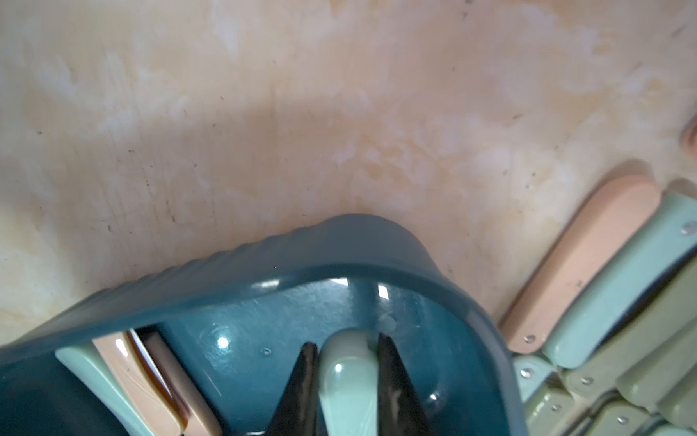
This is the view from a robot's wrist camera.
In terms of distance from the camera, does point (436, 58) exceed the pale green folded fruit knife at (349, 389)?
yep

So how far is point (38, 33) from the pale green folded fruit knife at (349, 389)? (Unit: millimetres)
196 mm

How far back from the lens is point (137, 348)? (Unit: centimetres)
15.7 cm

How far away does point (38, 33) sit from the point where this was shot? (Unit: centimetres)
11.7 cm

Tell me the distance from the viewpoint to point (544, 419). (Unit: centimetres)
16.7 cm

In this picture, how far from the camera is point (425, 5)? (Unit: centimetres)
10.3 cm

